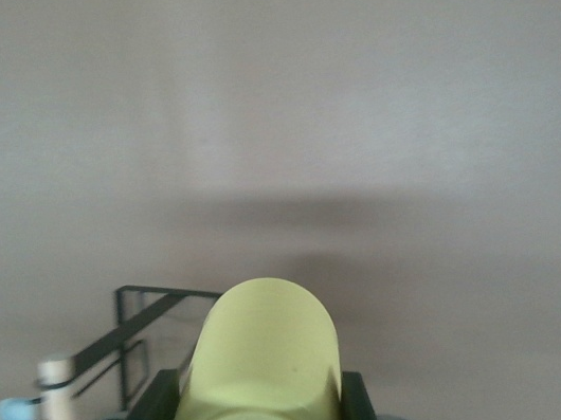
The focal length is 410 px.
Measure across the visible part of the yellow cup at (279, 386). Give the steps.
Actual span: about 5.3 cm
Edge pixels: (185, 386), (340, 386)
Apparent span = 340 - 185 = 155 px
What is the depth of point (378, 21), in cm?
32.5
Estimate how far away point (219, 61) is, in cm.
35.2
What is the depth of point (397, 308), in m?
0.363
